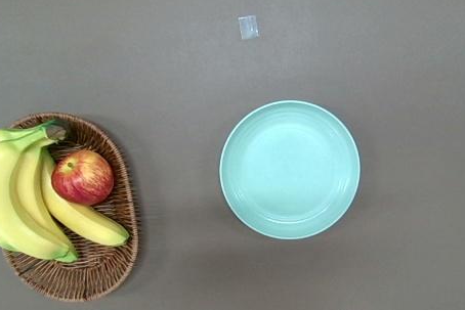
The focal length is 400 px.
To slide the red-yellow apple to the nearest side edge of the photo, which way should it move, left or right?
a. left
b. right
a
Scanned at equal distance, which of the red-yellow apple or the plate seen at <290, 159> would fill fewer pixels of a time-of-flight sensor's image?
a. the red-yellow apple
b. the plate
a
